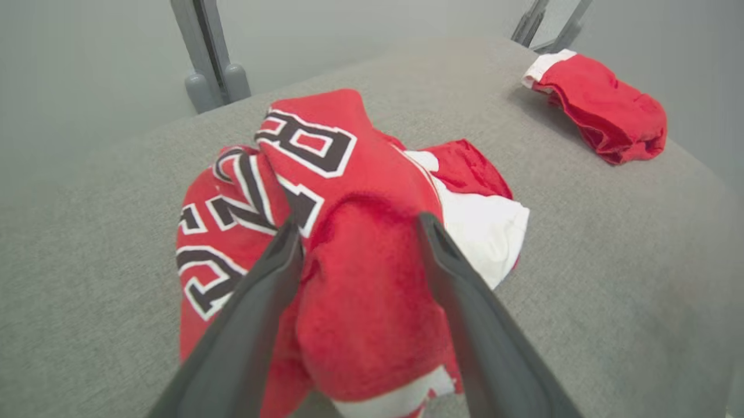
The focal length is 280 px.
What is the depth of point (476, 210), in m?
0.201
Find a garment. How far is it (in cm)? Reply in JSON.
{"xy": [618, 116], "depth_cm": 29.3}
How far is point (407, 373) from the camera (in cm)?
9.4
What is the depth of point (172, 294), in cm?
16.8
